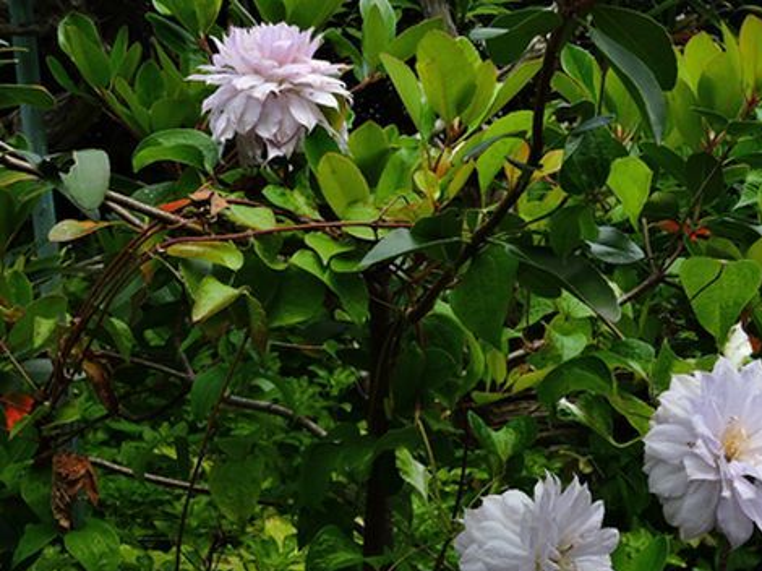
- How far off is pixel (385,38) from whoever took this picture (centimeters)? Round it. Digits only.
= 173
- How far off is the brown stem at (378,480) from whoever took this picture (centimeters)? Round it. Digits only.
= 168
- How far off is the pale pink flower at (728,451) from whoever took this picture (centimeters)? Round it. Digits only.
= 140
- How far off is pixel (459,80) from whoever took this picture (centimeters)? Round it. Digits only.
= 151
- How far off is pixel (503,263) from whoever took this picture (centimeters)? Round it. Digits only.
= 145
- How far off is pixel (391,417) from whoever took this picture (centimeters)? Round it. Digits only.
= 162
